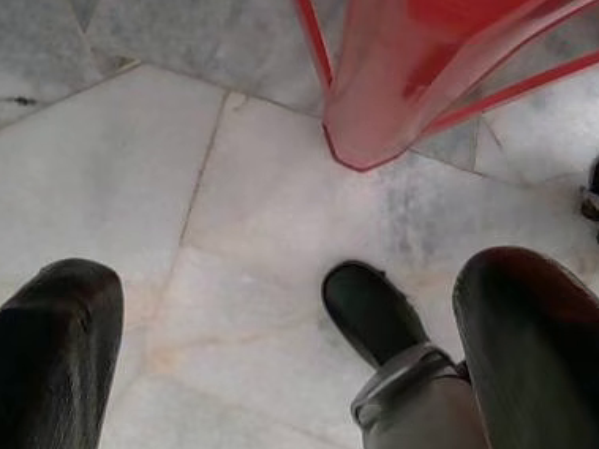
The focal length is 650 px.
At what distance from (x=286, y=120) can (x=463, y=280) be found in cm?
53.7

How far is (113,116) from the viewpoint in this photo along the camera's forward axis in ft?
2.078

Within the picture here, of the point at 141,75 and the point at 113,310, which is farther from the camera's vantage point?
the point at 141,75

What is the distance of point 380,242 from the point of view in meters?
0.636

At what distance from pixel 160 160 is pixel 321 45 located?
0.692ft

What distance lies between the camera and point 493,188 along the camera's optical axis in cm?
63.0

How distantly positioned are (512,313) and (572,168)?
1.935 feet

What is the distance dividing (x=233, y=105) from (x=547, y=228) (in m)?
0.325

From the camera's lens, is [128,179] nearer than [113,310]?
No

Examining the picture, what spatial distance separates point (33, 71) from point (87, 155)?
0.100m

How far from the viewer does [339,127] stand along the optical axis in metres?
0.538

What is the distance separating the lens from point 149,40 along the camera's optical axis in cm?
62.5

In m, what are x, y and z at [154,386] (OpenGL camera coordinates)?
(-0.152, -0.169, -0.652)

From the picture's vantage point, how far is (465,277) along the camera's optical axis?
0.343 feet

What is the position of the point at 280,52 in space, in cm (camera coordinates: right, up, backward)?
(-1.9, 16.5, -62.4)

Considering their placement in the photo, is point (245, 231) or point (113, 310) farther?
point (245, 231)

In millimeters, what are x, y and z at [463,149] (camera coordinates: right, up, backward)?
(155, 71, -628)

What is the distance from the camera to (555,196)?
62.9cm

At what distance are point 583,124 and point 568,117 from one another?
0.051ft

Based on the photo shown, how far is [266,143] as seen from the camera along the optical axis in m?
0.632

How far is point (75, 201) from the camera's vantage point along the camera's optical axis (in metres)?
0.641
